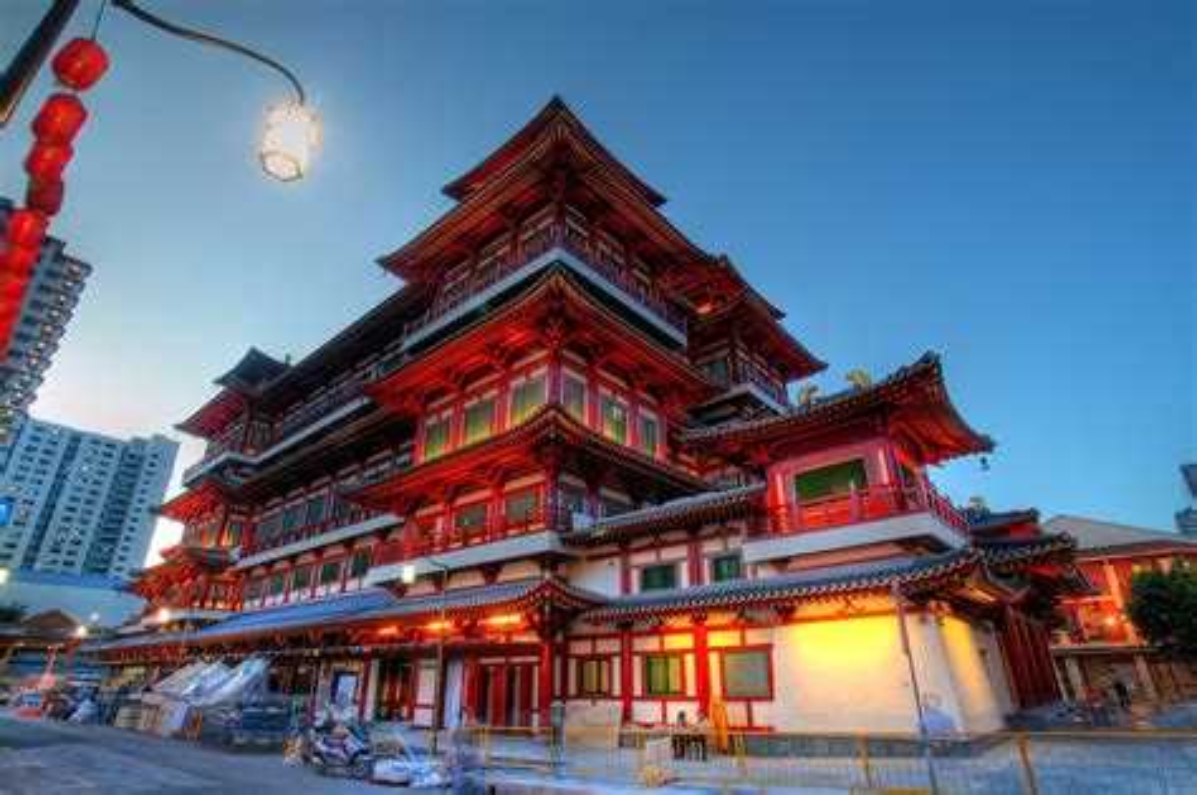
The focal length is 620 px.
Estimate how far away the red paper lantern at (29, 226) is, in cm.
428.9
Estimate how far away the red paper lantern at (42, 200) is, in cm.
435.2
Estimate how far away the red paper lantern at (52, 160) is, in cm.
434.4
